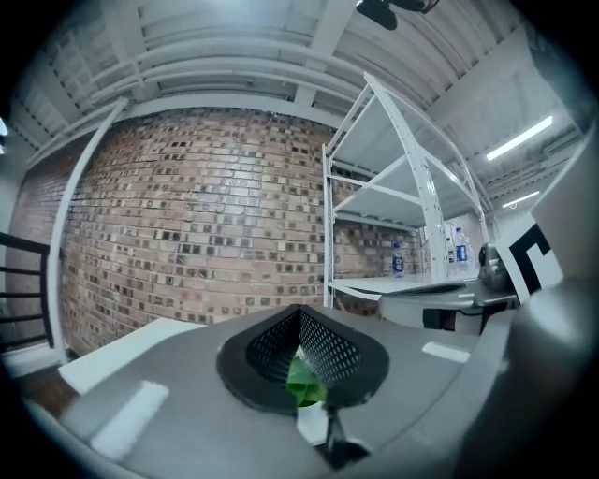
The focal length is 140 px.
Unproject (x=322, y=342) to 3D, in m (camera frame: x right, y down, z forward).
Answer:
(0.014, 0.066, 0.076)

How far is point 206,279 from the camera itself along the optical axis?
62.1cm

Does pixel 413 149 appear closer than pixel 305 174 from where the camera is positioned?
Yes

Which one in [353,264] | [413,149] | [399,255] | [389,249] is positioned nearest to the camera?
[413,149]

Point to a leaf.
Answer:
(304, 379)

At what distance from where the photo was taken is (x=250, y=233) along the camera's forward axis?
0.727 meters

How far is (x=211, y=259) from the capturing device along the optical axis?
2.125 feet

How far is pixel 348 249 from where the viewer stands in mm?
867

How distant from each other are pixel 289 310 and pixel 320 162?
1.060 metres

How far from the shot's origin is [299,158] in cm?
91.0

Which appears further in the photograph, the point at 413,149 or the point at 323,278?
the point at 323,278

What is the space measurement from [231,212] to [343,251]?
2.284 ft

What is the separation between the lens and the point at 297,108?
1.033m

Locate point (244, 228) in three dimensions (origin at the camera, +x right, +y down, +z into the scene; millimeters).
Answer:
(-291, -49, 724)

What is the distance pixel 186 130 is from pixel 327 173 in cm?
109.5

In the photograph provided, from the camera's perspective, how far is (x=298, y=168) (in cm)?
88.8

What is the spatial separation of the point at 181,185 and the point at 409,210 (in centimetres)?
138.2

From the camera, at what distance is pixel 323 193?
0.900m
